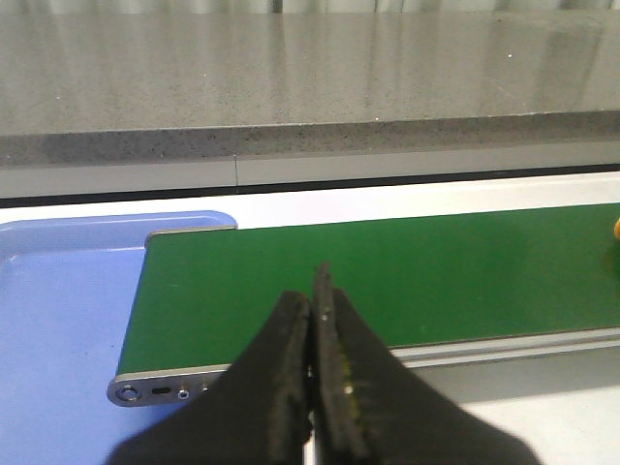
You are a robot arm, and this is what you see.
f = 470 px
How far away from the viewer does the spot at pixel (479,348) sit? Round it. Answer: about 33 centimetres
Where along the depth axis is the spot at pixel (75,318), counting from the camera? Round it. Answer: about 43 centimetres
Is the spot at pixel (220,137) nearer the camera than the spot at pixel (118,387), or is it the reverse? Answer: the spot at pixel (118,387)
